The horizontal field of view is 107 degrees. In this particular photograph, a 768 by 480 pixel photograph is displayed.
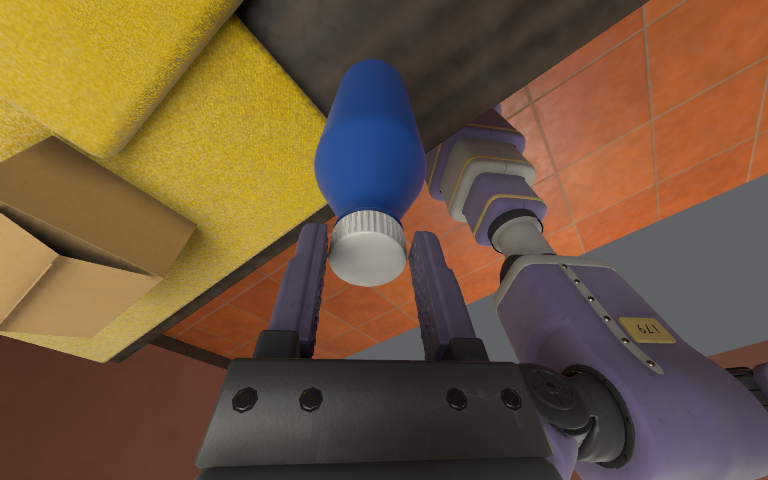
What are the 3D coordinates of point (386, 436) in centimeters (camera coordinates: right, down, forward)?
(0.0, 3.8, 5.6)

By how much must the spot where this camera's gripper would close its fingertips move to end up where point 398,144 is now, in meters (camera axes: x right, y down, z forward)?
(0.015, -0.055, 0.034)

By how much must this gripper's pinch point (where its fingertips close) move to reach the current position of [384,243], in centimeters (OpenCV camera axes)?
(0.6, 0.1, -0.7)

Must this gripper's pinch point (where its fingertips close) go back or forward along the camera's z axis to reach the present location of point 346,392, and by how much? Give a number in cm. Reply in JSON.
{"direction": "back", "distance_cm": 6.9}

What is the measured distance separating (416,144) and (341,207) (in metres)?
0.06

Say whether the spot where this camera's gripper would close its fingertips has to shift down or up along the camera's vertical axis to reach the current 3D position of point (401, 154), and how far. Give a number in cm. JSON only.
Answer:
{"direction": "up", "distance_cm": 4.9}

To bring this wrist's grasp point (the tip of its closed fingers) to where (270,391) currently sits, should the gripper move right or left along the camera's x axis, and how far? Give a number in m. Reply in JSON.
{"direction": "left", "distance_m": 0.017}

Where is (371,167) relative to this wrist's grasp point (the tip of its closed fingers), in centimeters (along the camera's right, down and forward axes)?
(0.0, -3.9, 2.2)

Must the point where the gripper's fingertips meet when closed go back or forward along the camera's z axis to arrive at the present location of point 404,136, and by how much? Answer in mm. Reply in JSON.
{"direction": "forward", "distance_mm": 39}

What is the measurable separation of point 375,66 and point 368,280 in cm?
22.4

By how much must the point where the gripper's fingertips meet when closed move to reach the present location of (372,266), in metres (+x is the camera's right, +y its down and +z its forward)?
(0.001, 0.012, 0.002)

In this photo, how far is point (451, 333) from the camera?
88 millimetres

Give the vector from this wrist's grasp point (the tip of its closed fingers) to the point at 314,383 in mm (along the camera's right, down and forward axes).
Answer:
(-9, 30, -68)

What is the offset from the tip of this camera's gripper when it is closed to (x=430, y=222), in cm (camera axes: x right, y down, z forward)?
(28.4, -10.5, 158.3)

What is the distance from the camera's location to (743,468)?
302mm

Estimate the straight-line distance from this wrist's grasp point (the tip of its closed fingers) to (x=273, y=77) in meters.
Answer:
0.36

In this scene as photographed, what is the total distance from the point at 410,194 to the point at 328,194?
1.88 inches

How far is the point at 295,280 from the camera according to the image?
95 mm

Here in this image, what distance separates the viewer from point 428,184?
0.97 metres

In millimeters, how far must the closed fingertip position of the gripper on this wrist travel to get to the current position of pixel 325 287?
1996
